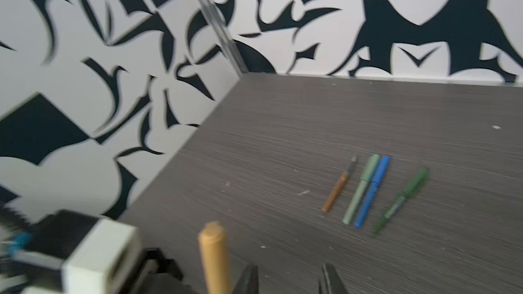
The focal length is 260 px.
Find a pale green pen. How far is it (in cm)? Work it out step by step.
Location: (374, 159)
Endpoints: (344, 223), (376, 154)
Size in the image = sqrt((376 - 344)**2 + (223 - 154)**2) = 76 px
Actual size ~ 13.6 cm
Depth = focal length * actual size / size in the image = 260 * 13.6 / 76 = 46.5 cm
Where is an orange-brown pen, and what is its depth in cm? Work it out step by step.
Location: (343, 178)
Endpoints: (323, 212), (357, 157)
Size in the image = sqrt((357 - 323)**2 + (212 - 157)**2) = 65 px
Actual size ~ 12.2 cm
Depth = focal length * actual size / size in the image = 260 * 12.2 / 65 = 48.8 cm
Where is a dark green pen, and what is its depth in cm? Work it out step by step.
Location: (415, 185)
Endpoints: (375, 233), (428, 169)
Size in the image = sqrt((428 - 375)**2 + (233 - 169)**2) = 83 px
Actual size ~ 13.5 cm
Depth = focal length * actual size / size in the image = 260 * 13.5 / 83 = 42.3 cm
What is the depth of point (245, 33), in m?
0.833
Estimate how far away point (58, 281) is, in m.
0.135
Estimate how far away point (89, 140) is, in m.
0.624
